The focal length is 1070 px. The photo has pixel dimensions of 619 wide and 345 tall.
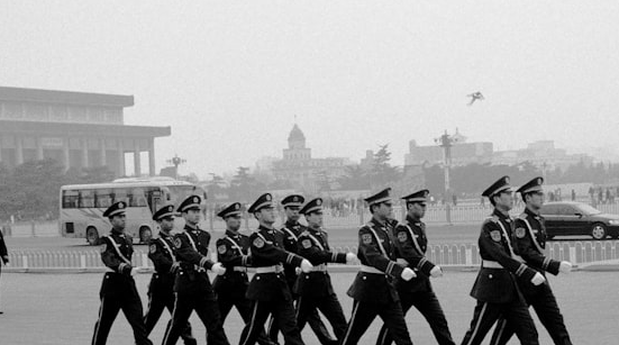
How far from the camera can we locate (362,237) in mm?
7390

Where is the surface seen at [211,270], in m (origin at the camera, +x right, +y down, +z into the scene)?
(-0.74, 0.74, 8.09)

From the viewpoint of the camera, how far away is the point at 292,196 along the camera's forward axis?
27.7 ft

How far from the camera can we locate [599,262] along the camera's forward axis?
53.2 ft

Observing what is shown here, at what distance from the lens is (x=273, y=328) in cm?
898

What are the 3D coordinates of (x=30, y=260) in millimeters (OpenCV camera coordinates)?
(-6010, 1894, 23139)

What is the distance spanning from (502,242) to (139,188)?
29.1 metres

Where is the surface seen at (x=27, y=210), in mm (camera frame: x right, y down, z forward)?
(-15136, 2058, 57654)

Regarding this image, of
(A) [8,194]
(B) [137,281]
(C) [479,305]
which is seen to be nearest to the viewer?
(C) [479,305]

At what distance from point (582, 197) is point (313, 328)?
50.5 m

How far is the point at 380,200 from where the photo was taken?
7616 mm

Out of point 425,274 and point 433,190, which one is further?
point 433,190

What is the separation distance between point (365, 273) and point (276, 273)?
2.58 feet

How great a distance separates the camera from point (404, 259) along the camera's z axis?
737cm

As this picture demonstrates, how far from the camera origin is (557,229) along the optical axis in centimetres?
2436

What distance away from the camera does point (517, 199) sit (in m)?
36.1

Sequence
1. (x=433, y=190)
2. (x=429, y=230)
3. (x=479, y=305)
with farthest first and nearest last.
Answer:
(x=433, y=190), (x=429, y=230), (x=479, y=305)

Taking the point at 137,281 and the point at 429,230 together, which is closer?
the point at 137,281

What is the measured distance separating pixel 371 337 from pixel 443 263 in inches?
337

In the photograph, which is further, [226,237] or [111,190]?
[111,190]

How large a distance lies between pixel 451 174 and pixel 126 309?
67329 mm

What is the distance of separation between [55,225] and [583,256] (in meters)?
31.7

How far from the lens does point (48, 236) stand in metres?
43.9
